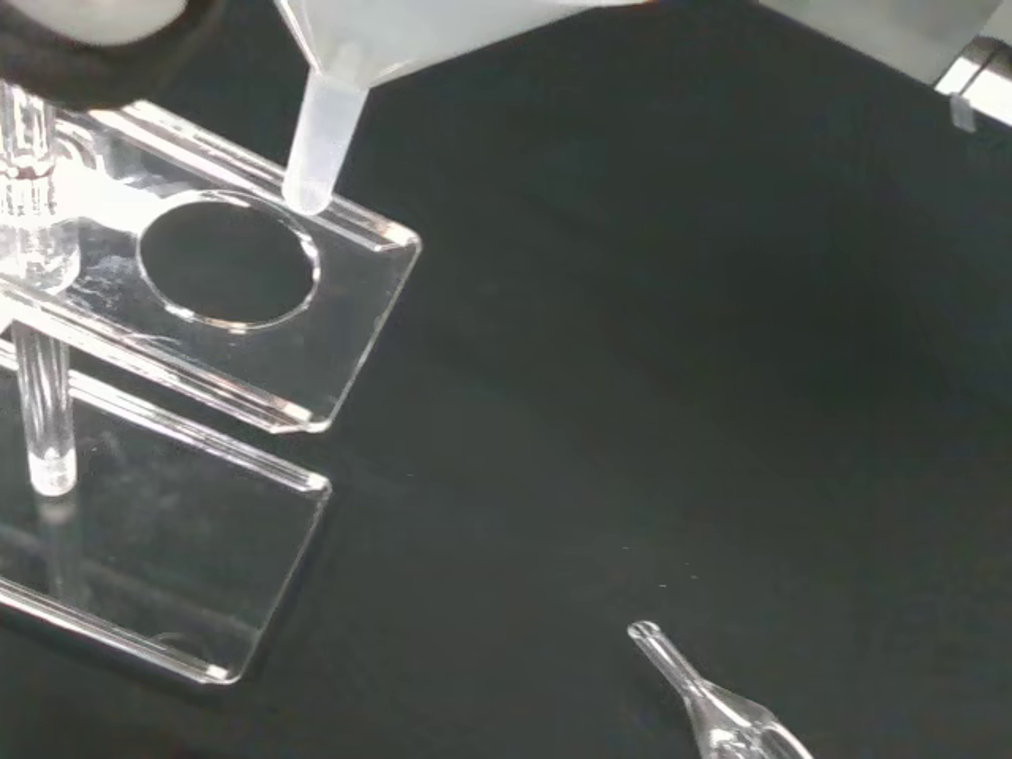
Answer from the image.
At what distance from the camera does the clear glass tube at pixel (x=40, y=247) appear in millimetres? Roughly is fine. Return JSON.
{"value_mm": 244}
